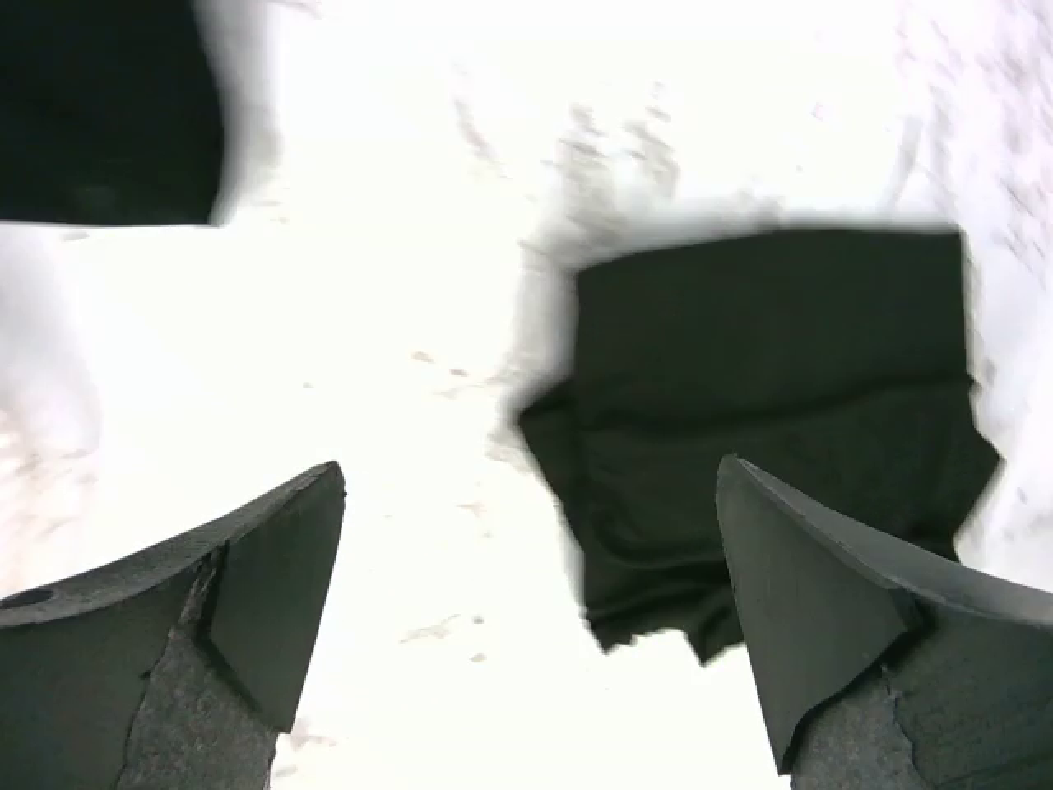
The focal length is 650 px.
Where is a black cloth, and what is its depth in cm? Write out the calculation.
Pixel: (798, 349)
Edge pixels: (546, 477), (969, 408)
Size in the image = sqrt((969 - 546)**2 + (477 - 408)**2) = 429 px
Actual size ~ 25.6 cm
Distance = focal length * actual size / size in the image = 650 * 25.6 / 429 = 38.8 cm
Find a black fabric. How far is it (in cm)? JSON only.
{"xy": [111, 119], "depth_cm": 23.8}
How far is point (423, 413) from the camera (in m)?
0.349
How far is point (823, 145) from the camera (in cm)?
36.0
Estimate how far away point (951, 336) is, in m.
0.375
